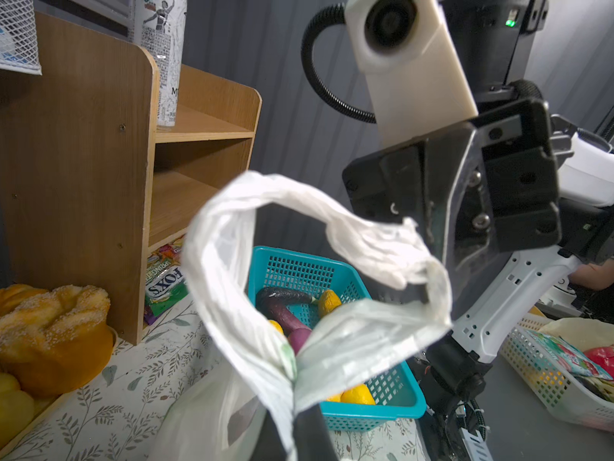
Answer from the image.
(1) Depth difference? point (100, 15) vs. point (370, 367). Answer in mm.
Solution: 347mm
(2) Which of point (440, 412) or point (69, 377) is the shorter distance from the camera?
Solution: point (69, 377)
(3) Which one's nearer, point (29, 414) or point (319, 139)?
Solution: point (29, 414)
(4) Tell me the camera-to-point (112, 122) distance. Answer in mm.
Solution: 292mm
